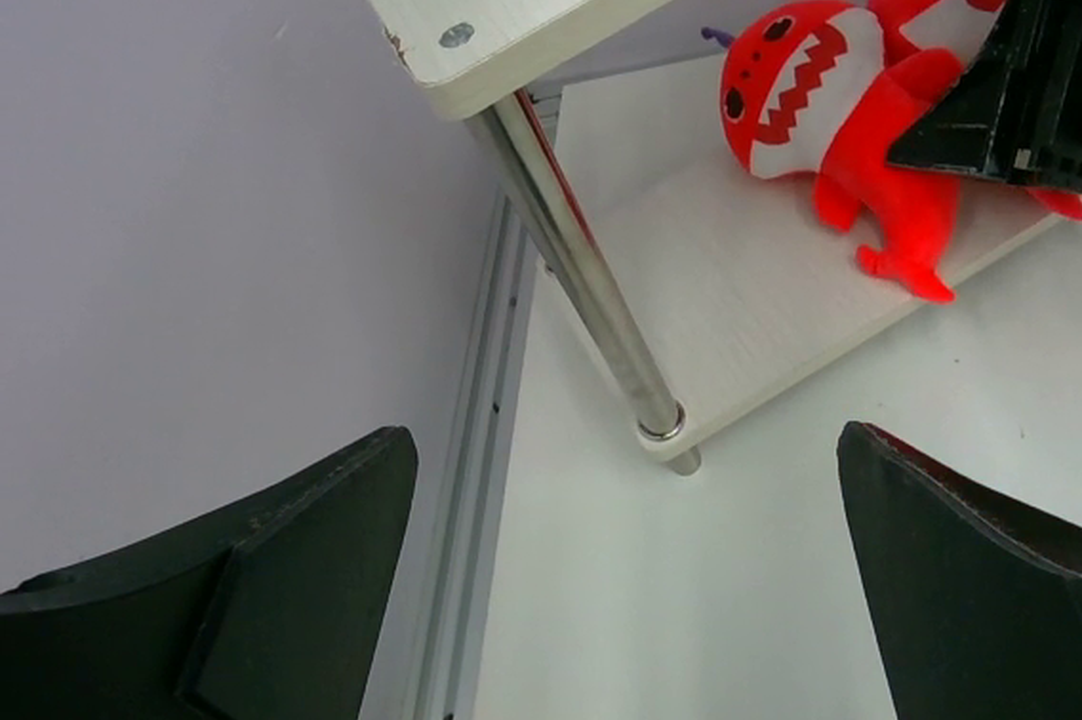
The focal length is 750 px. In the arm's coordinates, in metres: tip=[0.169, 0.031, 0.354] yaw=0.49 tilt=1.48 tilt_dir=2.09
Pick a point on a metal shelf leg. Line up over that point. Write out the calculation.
Metal shelf leg: at (540, 193)
Going straight down, the gripper lands at: (795, 713)
Offset right in the picture ~ -0.052 m
Offset up in the picture ~ 0.142 m
Picture right, in the arm's axes = (cos(yaw), sin(yaw)) = (cos(0.49), sin(0.49)) = (0.882, 0.471)
Picture up, in the arm's axes = (-sin(yaw), cos(yaw)) = (-0.471, 0.882)
Move = offset right * picture right + offset up * picture up = -0.052 * (0.882, 0.471) + 0.142 * (-0.471, 0.882) = (-0.113, 0.101) m
New position = tip + move = (0.169, 0.031) + (-0.113, 0.101) = (0.056, 0.132) m
Distance to move = sqrt((-0.113)**2 + 0.101**2) = 0.152 m
Lined up before the move (within 0.02 m)? 0.152 >= 0.02, so no
